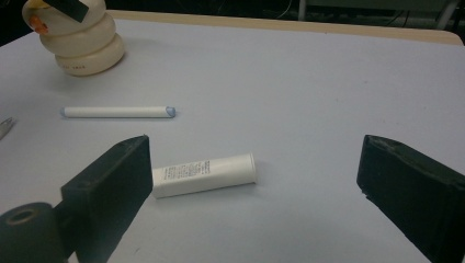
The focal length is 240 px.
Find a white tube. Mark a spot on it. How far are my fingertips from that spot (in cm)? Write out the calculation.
Where the fingertips would meet: pixel (251, 144), depth ≈ 11.2 cm
White tube: pixel (208, 174), depth ≈ 18.9 cm
Forward = object depth - fingertip depth = 18.9 - 11.2 = 7.7 cm
Right of the fingertips ≈ -2.7 cm
Down from the fingertips ≈ 2.8 cm
Straight-line distance = √(forward² + right² + down²) = √(7.7² + (-2.7)² + 2.8²) = 8.6 cm
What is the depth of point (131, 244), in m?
0.177
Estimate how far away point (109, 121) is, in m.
0.281
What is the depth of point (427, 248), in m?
0.065
